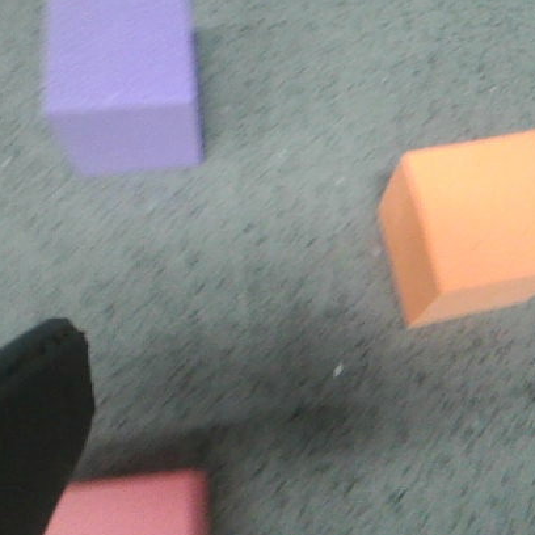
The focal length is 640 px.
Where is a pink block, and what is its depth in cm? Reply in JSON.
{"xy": [152, 514], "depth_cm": 20.5}
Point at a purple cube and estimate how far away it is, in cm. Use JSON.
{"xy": [121, 83], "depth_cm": 26.7}
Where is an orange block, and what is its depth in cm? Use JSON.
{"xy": [474, 217], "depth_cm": 25.5}
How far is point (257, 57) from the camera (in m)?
0.348
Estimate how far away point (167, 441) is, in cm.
26.9
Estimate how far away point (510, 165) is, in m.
0.265
